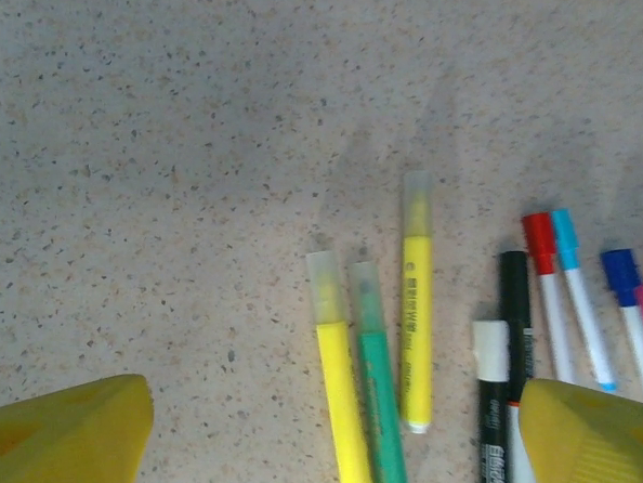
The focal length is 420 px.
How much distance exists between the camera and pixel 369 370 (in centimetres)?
20.7

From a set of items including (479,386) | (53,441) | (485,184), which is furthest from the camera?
(485,184)

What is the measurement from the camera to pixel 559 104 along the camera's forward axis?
0.26m

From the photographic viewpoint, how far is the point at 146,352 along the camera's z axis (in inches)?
7.81

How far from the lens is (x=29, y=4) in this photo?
0.21 m

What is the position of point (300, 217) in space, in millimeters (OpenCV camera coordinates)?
(-11, -13, 220)

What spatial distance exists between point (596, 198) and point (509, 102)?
8.1 cm

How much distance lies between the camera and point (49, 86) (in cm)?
20.5

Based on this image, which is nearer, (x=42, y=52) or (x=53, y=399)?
(x=53, y=399)

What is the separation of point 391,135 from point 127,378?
190 millimetres

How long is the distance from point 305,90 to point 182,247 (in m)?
0.11

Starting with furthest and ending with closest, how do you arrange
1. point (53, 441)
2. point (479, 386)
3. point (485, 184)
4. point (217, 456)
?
point (485, 184)
point (479, 386)
point (217, 456)
point (53, 441)

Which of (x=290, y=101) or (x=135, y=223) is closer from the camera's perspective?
(x=135, y=223)

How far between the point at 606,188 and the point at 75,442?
0.30 meters

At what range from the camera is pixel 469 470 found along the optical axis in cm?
22.0

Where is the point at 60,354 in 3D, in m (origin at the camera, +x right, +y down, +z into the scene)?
(-0.119, 0.052, 0.192)

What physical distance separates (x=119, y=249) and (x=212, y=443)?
0.336 feet

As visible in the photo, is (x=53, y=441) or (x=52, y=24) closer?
(x=53, y=441)

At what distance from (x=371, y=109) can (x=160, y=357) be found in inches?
6.67

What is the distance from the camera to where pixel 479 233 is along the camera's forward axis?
238 millimetres

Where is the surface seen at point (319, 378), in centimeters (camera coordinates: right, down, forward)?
(-0.1, 6.9, 21.2)

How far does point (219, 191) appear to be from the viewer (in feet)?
0.70

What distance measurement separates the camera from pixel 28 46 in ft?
0.68
